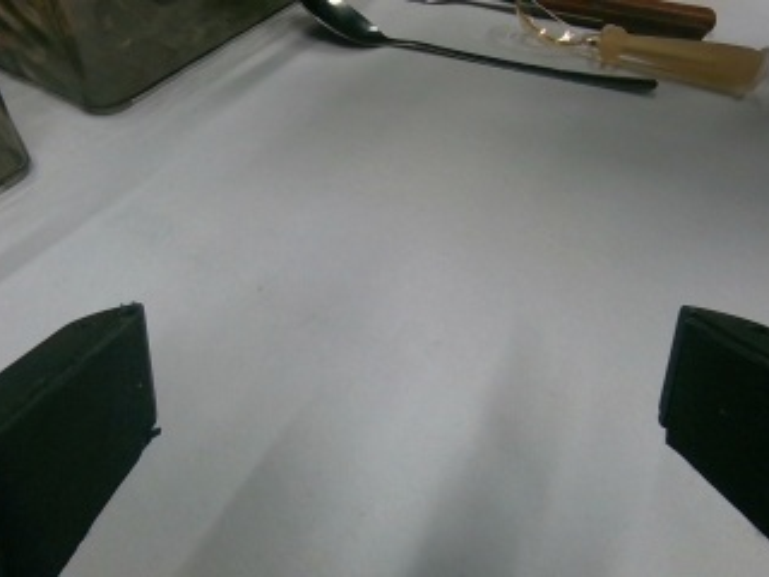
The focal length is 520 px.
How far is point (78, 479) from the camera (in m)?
0.068
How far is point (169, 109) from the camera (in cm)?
21.1
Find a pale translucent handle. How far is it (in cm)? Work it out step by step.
Location: (714, 66)
Edge pixels: (600, 50), (764, 74)
Span in pixels = √((764 - 600)² + (74 - 50)²) = 166 px
Physical span ≈ 7.9 cm
Distance from the camera = focal length · physical span / span in pixels = 520 · 7.9 / 166 = 24.7 cm
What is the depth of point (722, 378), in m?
0.068
